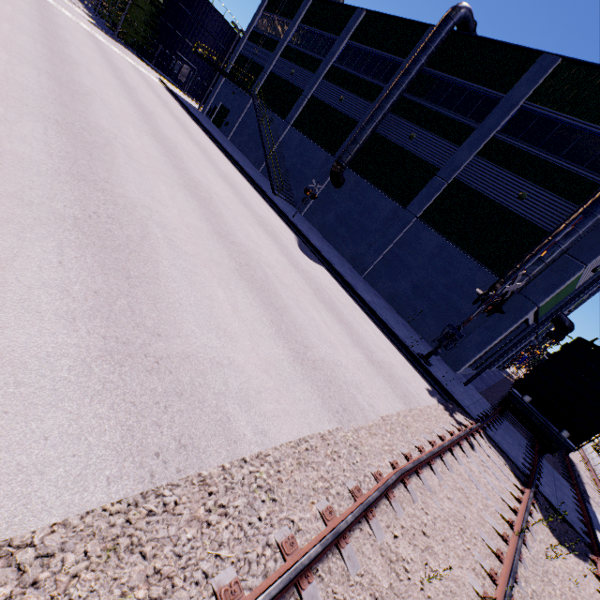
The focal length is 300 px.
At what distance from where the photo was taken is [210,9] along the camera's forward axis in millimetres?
45188

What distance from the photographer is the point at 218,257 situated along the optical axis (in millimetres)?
8133

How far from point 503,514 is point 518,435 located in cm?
923

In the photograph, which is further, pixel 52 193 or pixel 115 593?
pixel 52 193

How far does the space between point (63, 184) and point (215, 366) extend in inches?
192

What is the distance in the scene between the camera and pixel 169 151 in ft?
44.0

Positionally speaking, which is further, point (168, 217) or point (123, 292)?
point (168, 217)

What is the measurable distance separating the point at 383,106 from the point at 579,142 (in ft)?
35.7

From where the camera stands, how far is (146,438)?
3.26m

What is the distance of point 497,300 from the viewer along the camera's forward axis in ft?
37.6

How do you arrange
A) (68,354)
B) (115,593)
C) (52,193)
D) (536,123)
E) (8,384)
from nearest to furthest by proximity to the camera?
(115,593)
(8,384)
(68,354)
(52,193)
(536,123)

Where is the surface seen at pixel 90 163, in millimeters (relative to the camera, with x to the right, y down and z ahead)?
(-5186, -3376, 7426)

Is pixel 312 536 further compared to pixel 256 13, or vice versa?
pixel 256 13

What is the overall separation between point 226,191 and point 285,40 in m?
25.2

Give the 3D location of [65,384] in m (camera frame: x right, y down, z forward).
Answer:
(-2.46, 0.89, 3.14)

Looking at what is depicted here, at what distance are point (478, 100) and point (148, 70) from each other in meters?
39.2

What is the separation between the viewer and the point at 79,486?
102 inches

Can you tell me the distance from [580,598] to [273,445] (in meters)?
7.98

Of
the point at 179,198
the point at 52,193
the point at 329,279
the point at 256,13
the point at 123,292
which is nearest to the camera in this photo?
the point at 123,292

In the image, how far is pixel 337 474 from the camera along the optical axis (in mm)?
4555

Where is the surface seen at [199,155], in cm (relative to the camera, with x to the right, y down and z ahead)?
(-578, -831, 1722)

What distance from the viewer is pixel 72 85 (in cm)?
1148

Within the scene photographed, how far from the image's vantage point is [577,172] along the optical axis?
46.6 ft
